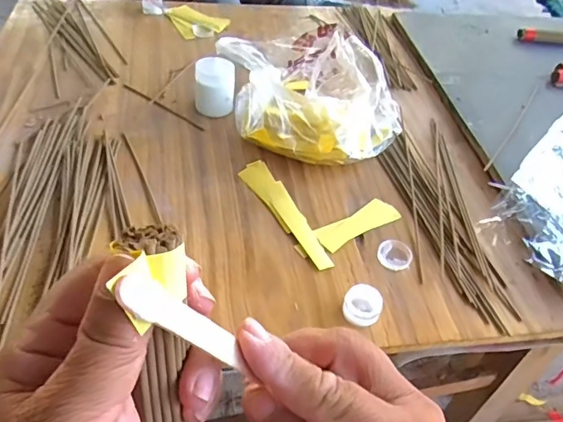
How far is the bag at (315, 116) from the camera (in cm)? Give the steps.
Opposite edges: (234, 104), (399, 105)
True size ≈ 23.9 cm
Size in the image = √((399 - 234)² + (105 - 104)²) = 165 px
Focal length ≈ 490 px
Depth = focal length · true size / size in the image = 490 · 23.9 / 165 = 71.0 cm
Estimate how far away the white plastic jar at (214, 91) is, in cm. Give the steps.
Opposite edges: (214, 56), (214, 118)
True size ≈ 8.9 cm
Size in the image = 118 - 56 = 62 px
Depth = focal length · true size / size in the image = 490 · 8.9 / 62 = 70.3 cm
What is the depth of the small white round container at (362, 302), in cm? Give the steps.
Opposite edges: (362, 283), (362, 327)
True size ≈ 4.4 cm
Size in the image = 327 - 283 = 44 px
Depth = focal length · true size / size in the image = 490 · 4.4 / 44 = 49.0 cm
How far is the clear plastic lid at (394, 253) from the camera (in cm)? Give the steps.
Opposite edges: (376, 255), (412, 255)
True size ≈ 4.1 cm
Size in the image = 412 - 376 = 36 px
Depth = focal length · true size / size in the image = 490 · 4.1 / 36 = 55.8 cm
